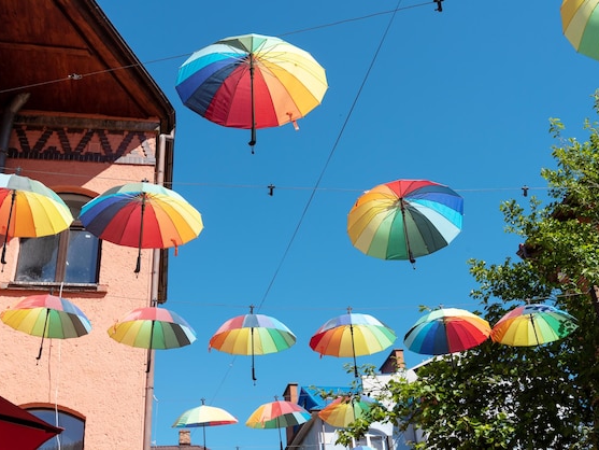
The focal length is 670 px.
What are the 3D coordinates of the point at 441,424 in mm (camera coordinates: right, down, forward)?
(2389, 3359, 11324)

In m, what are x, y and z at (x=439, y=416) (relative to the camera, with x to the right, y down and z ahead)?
(2.38, 3.25, 11.44)

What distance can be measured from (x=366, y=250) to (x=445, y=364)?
16.0ft

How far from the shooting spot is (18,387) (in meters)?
9.55

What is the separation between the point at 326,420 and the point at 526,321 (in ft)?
18.6

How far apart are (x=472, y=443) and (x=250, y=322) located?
13.3 feet

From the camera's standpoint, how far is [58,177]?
11.3m

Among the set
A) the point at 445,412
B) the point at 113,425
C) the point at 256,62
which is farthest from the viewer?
the point at 445,412

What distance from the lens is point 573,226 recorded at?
12117 mm

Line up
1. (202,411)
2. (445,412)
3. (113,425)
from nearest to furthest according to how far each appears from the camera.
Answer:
(113,425)
(445,412)
(202,411)

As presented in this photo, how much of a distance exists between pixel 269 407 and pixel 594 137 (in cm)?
929

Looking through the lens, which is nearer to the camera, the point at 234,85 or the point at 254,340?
the point at 234,85

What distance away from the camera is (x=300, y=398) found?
3279 cm

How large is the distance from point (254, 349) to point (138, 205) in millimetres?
3438

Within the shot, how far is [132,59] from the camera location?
1113cm

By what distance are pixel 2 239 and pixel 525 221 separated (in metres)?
9.37

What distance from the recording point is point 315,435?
31.3 metres

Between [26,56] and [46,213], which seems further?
[26,56]

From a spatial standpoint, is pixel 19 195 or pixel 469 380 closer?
pixel 19 195

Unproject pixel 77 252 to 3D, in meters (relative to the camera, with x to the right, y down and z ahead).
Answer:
(-3.68, 0.46, 11.06)

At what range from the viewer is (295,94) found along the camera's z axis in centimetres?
688

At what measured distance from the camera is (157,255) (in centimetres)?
1089

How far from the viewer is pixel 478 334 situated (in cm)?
1069
